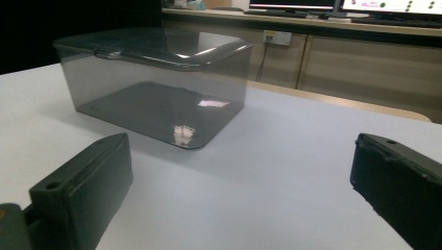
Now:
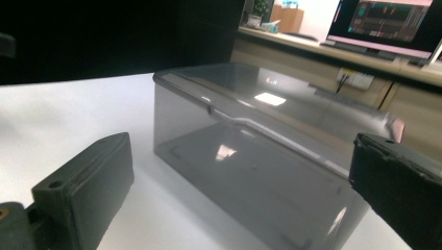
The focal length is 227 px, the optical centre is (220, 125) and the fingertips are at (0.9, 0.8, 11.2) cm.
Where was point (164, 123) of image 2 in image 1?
[78, 87]
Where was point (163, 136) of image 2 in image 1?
[83, 98]
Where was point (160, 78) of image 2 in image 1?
[57, 43]
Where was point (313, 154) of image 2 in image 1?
[171, 62]
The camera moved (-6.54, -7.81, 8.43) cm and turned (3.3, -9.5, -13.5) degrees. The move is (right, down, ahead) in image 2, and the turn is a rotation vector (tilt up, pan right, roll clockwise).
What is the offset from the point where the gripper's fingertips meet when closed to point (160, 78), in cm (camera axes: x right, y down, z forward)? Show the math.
In image 1: (57, 43)
Lens distortion: small
With the camera's turn undone = (57, 43) rotated by (-3.3, 9.5, 13.5) degrees = (130, 36)
Parallax in y = 36 − 78 = -42 px
Pixels from centre = 36 − 125 = -89 px
Depth = (focal length × move down − pixels from centre × move ahead) / parallax = (227 × (-7.81) − (-89) × 8.43) / (-42) = (-1772.87 − (-750.27)) / (-42) = -1022.6 / (-42) = 24.3 cm
Right of the camera = (x − centre x) × depth / focal length = (160 − 220) × 24.3 / 227 = -6.4 cm
Down from the camera = (y − centre y) × depth / focal length = (78 − 125) × 24.3 / 227 = -5.0 cm
From the fingertips = (right, down, depth) − fingertips = (-6.4, -5.0, 24.3) − (0.9, 0.8, 11.2) = (-7.3, -5.8, 13.1) cm
Would closing now pinch that exact spot? no
